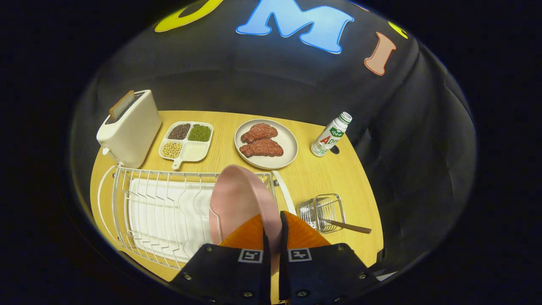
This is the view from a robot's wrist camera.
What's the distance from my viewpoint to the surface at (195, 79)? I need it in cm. Maybe 36.0 centimetres.
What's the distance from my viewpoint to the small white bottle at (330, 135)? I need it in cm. Maybe 39.1 centimetres.
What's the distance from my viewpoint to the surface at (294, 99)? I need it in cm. Maybe 49.7 centimetres.
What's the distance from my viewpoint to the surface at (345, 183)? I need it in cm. Maybe 44.0 centimetres.
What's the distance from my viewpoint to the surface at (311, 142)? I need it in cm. Maybe 52.0 centimetres.
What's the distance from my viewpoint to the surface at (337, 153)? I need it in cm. Maybe 52.1 centimetres.
